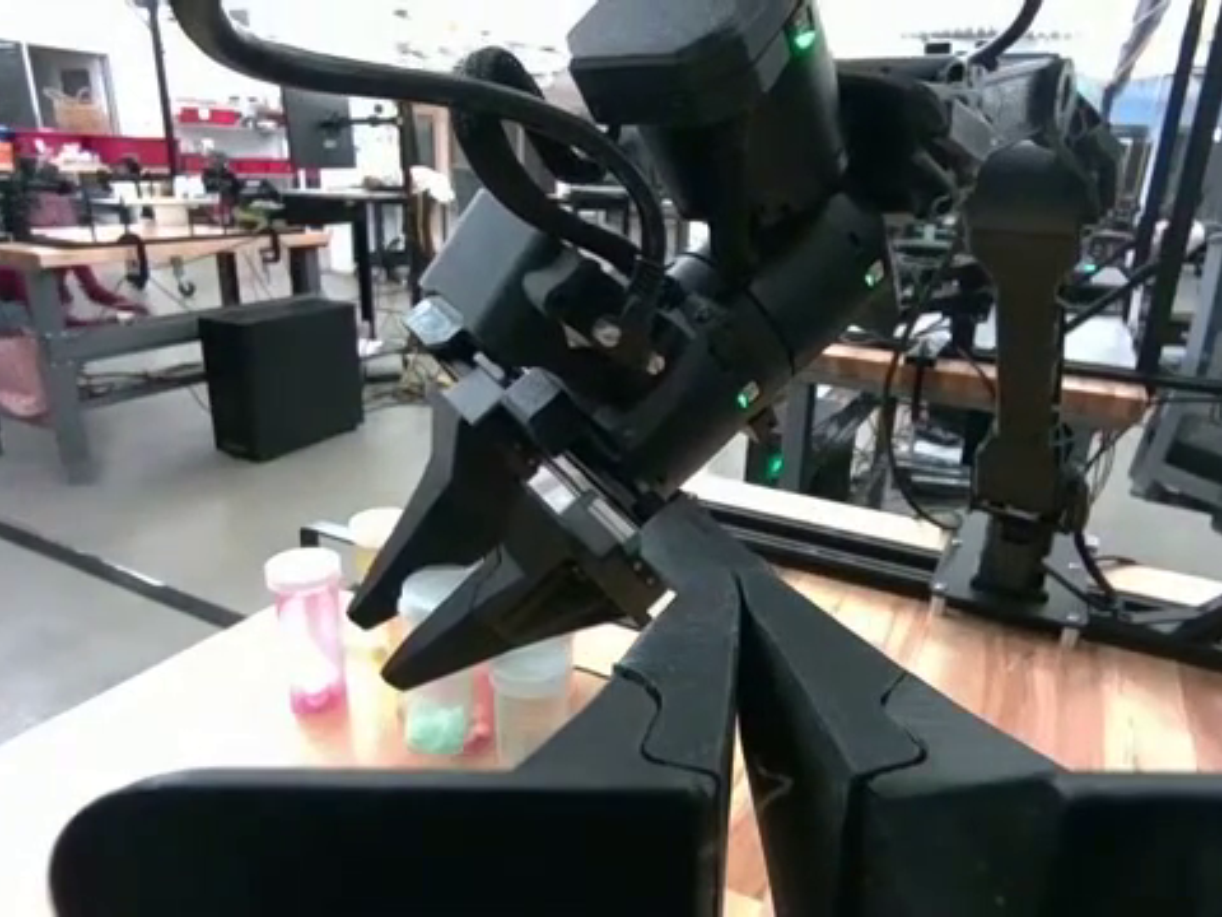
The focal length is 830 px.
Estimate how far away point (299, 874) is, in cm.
3.5
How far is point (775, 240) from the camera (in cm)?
25.3
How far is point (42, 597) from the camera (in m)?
2.236
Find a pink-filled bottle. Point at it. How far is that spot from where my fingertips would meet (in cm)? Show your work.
Where the fingertips would meet: at (748, 609), depth ≈ 11.0 cm
Pink-filled bottle: at (301, 571), depth ≈ 31.0 cm
Forward = object depth − fingertip depth = 31.0 − 11.0 = 20.0 cm
Right of the fingertips ≈ -15.0 cm
Down from the fingertips ≈ 2.1 cm
Distance = √(forward² + right² + down²) = √(20.0² + (-15.0)² + 2.1²) = 25.1 cm
